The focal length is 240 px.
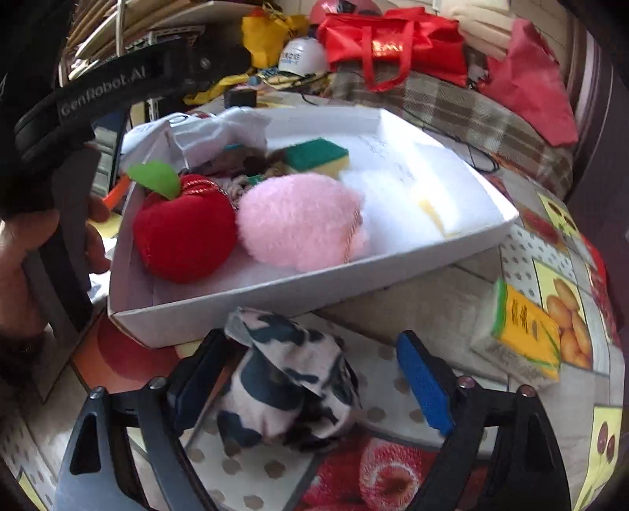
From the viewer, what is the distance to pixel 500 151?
394 millimetres

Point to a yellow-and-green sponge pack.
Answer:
(519, 330)

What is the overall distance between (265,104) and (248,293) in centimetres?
45.8

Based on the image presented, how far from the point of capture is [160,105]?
0.660 m

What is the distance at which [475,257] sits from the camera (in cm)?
16.2

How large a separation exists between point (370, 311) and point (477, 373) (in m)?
0.076

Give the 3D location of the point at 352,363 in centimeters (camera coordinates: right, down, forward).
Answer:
(1.9, 4.7, 10.8)

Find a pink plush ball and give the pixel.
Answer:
(299,220)

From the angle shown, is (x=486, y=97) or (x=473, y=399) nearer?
(x=473, y=399)

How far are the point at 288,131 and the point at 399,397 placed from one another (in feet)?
0.933

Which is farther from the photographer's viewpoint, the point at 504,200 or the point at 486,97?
the point at 486,97

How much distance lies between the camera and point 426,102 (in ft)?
1.418

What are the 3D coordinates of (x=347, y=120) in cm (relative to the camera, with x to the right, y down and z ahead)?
(4.6, -18.6, 26.9)

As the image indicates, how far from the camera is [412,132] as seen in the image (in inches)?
9.41

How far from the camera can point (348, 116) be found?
266 millimetres

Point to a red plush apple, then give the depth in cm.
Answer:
[181, 236], 10.2 cm

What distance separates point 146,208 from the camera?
0.333ft

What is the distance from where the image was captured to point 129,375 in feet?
0.304

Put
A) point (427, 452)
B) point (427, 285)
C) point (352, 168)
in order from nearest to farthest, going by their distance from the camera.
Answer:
point (427, 452)
point (427, 285)
point (352, 168)

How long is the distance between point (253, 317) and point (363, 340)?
60mm

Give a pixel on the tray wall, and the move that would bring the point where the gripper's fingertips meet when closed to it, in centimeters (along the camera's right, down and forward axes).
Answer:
(275, 291), offset (-1.5, -2.6, -3.6)

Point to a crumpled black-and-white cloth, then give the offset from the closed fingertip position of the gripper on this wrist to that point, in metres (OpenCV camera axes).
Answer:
(291, 389), offset (-0.008, 0.004, -0.059)
